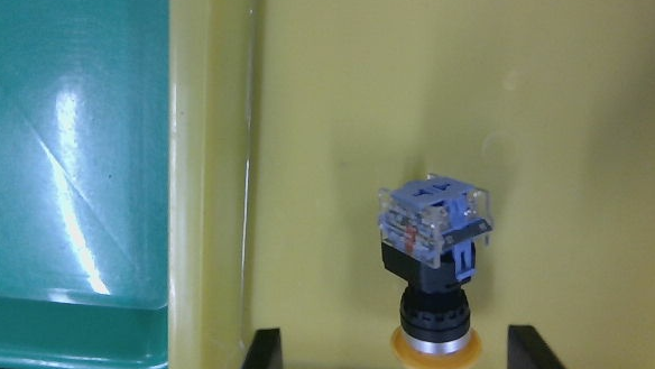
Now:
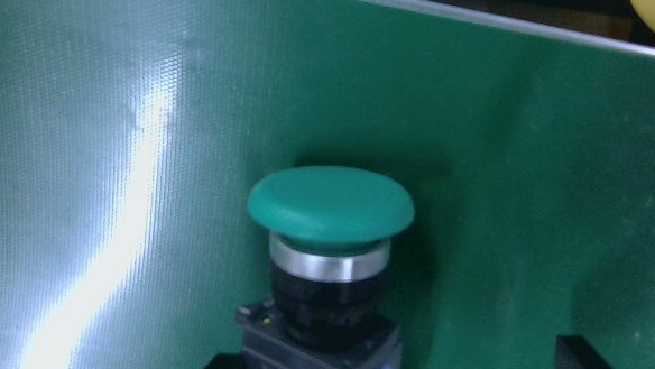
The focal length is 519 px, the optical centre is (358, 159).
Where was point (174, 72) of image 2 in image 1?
out of view
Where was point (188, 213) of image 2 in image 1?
out of view
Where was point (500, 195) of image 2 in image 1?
out of view
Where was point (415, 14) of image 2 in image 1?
out of view
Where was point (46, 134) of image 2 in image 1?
out of view
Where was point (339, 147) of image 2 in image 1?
out of view
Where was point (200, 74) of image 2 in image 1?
out of view
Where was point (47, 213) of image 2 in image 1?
out of view
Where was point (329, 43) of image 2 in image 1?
out of view
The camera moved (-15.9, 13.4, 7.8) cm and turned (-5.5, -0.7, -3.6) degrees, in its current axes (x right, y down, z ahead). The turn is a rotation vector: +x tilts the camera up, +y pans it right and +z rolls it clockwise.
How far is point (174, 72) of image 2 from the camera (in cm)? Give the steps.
Same point in image 1: out of view, so can't triangulate
Estimated depth ≈ 13.1 cm
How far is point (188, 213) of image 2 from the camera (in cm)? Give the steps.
Same point in image 1: out of view, so can't triangulate
Estimated depth ≈ 14.5 cm
